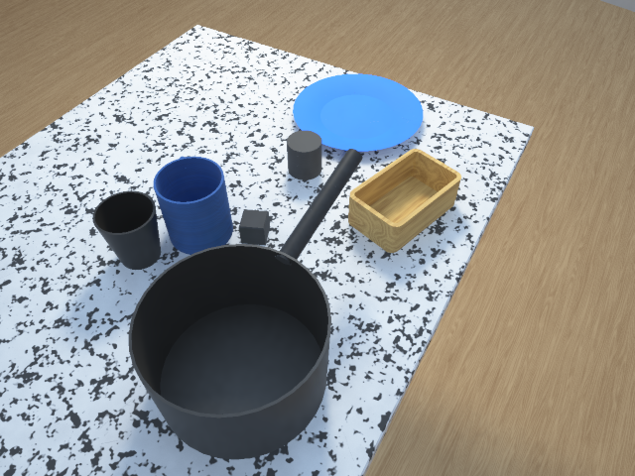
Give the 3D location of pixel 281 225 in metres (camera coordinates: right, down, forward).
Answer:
(-0.052, -0.018, 0.769)

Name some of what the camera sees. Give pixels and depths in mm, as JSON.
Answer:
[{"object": "bin", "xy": [402, 198], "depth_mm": 801}, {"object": "pot", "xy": [239, 339], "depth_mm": 640}, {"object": "block", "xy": [254, 227], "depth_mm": 719}, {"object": "cup", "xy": [126, 218], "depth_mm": 718}]

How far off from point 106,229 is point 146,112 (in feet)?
1.105

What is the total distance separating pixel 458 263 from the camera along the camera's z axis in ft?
2.371

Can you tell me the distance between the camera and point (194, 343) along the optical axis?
0.637 m

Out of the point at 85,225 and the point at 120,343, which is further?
the point at 85,225

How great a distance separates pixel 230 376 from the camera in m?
0.609

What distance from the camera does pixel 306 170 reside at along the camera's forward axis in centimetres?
81.5

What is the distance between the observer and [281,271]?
1.994 feet

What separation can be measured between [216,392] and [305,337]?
0.120 m

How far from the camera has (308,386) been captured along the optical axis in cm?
49.9

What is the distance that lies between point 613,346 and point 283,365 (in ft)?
4.066

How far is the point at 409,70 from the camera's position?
242.3 cm

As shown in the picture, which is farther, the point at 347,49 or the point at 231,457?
the point at 347,49

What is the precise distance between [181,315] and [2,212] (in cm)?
36.9

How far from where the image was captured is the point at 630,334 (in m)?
1.512

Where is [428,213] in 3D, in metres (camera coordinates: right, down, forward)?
(0.154, -0.034, 0.739)

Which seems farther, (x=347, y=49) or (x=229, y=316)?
(x=347, y=49)
